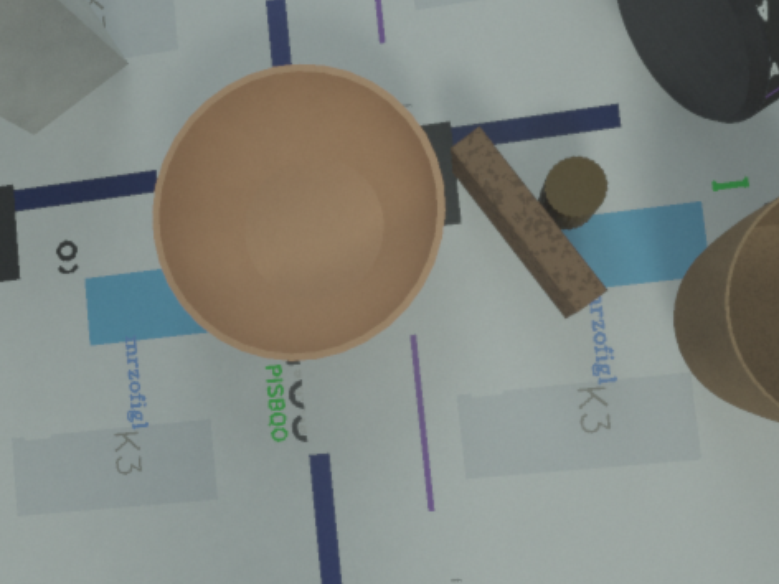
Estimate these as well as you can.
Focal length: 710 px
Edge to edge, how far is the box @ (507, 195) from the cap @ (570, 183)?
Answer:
5 millimetres
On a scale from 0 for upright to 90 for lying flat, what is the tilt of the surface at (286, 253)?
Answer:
90°
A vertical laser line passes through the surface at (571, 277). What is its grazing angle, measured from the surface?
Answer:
90°
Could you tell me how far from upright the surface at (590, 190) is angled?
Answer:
90°
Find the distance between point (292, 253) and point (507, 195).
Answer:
101 millimetres
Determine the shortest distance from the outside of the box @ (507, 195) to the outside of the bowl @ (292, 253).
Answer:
7 millimetres
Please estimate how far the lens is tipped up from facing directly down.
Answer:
9°
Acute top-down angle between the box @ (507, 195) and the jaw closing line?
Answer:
53°
